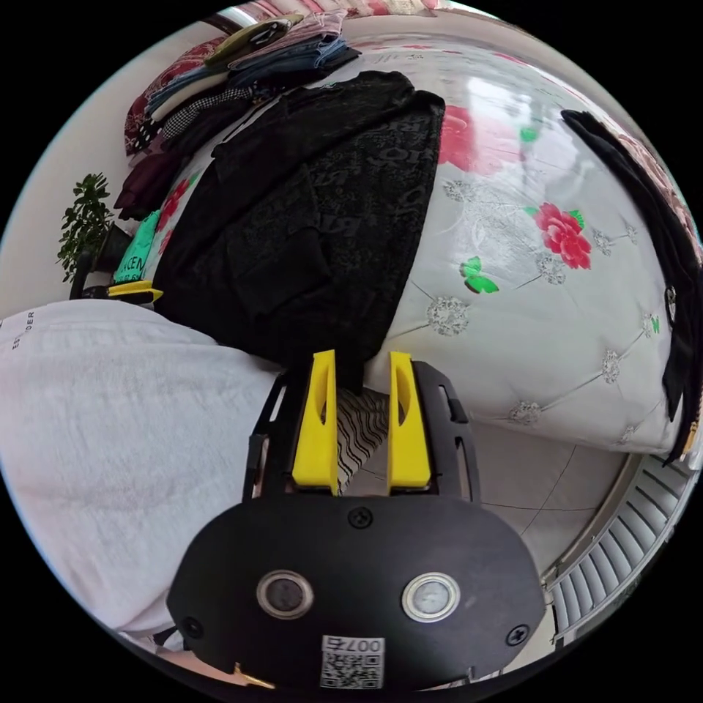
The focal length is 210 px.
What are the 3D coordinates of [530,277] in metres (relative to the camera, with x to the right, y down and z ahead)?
(0.181, -0.082, 0.152)

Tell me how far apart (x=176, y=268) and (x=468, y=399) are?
0.57m

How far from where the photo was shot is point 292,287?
226 millimetres

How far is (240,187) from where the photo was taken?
286mm

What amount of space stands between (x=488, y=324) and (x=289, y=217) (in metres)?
0.28

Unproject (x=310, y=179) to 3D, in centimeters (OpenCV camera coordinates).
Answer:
(-6.4, -26.8, 23.5)

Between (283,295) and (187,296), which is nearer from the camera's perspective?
(283,295)

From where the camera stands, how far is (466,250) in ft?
0.57

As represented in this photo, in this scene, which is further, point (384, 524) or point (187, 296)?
point (187, 296)

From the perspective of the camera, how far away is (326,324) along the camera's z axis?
0.22 metres

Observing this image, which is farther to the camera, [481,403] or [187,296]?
[187,296]

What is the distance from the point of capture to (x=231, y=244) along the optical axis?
27.0cm

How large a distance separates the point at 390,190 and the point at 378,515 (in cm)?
28.9

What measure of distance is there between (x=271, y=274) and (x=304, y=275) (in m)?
0.05

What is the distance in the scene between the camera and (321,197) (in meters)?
0.23

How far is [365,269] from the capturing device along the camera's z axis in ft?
0.66

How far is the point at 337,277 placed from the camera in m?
0.21

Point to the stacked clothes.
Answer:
(242, 81)
